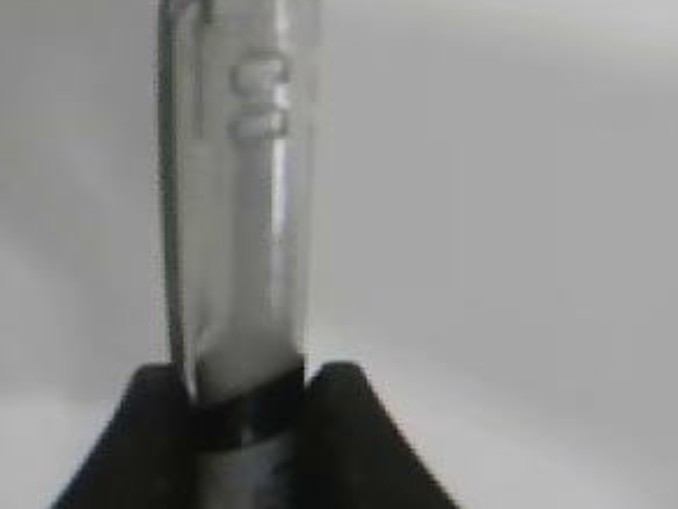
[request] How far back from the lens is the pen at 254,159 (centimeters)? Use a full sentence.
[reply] From the viewpoint of this photo, the pen at 254,159 is 9.9 cm away.
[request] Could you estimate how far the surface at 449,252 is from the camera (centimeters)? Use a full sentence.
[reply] The distance from the camera to the surface at 449,252 is 14.1 cm.
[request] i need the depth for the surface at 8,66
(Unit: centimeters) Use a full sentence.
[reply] The estimated depth of the surface at 8,66 from the camera is 12.7 cm.
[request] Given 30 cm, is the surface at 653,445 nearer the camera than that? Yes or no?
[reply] Yes.
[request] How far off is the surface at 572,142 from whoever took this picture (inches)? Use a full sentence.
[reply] The surface at 572,142 appears at a camera distance of 5.4 in.
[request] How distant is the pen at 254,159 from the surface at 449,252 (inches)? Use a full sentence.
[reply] The vector from the surface at 449,252 to the pen at 254,159 has a length of 1.9 in.
